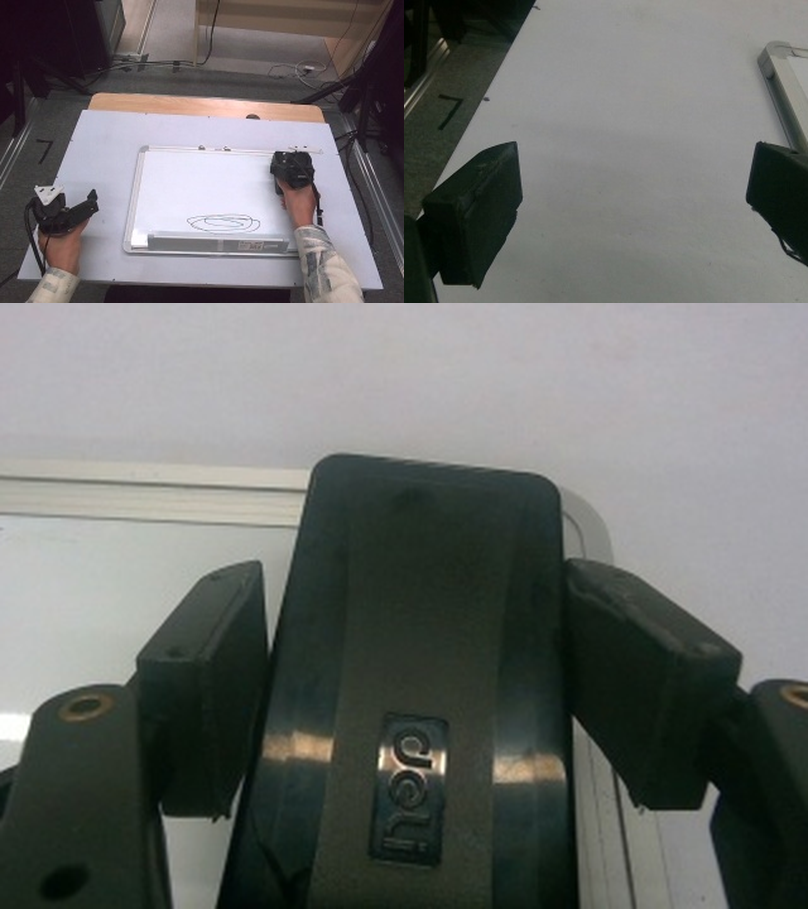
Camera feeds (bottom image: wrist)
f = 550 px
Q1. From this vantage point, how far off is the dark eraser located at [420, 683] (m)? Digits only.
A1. 0.082

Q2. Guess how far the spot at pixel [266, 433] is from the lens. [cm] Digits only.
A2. 16.2

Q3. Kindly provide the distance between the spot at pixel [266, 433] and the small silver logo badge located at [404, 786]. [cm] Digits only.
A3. 12.3

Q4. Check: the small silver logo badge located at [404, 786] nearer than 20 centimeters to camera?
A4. Yes.

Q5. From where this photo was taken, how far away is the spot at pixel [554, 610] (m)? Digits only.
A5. 0.091

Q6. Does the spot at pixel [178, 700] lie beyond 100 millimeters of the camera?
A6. No.

